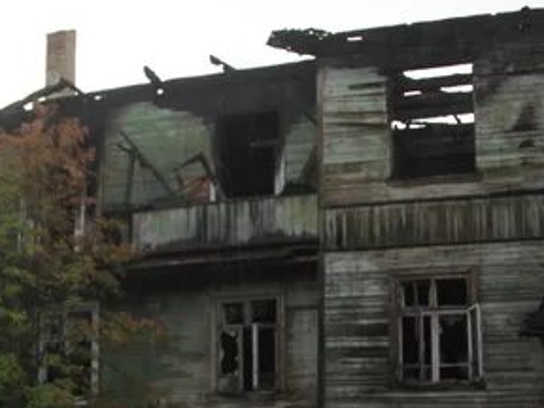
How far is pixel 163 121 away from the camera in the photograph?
70.8 feet

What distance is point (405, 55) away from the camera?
19538mm

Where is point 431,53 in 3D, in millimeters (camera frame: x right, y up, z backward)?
(2789, 2613, -19421)

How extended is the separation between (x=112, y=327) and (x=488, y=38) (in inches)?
326

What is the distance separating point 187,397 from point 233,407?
0.94 meters

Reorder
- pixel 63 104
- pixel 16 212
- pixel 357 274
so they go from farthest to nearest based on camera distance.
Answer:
pixel 63 104 → pixel 357 274 → pixel 16 212

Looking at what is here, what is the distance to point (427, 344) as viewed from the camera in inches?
723

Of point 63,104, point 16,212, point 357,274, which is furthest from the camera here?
point 63,104

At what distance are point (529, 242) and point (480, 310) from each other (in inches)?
54.2

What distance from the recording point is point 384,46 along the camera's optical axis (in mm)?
19582

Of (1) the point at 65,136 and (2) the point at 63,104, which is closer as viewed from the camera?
(1) the point at 65,136

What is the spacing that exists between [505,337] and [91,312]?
7.63 metres

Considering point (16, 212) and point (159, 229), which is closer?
point (16, 212)

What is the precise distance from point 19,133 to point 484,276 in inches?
312

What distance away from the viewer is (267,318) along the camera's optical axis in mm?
20160

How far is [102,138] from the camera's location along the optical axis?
2202 centimetres

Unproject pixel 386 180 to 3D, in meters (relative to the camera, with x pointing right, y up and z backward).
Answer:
(1.98, 0.40, -19.05)

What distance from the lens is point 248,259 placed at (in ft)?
63.7

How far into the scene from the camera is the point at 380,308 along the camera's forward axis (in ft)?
60.7

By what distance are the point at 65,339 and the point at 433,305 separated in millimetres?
6412

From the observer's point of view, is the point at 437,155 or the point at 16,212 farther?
the point at 437,155

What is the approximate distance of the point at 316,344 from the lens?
63.6 feet

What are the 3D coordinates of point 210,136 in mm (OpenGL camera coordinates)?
(-1206, 1292, -21154)
